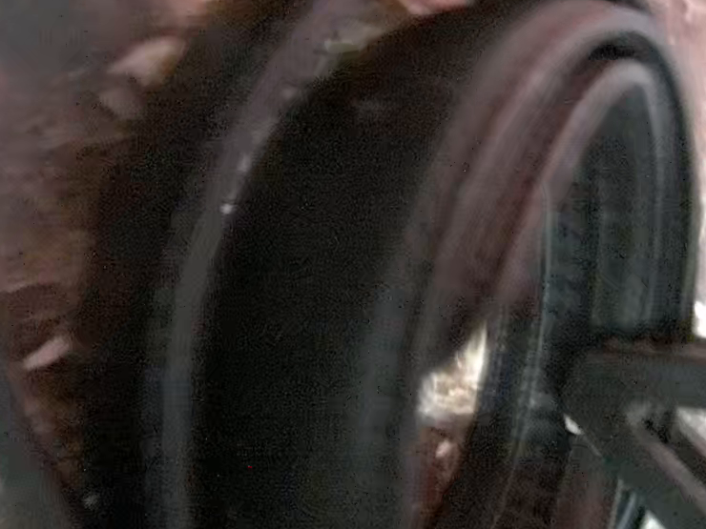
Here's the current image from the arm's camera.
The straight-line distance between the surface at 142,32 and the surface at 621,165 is 3.4 in.
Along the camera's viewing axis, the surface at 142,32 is 3.5 in out.
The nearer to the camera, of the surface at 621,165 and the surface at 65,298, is the surface at 65,298.
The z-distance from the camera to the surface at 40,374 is 3.5 in.
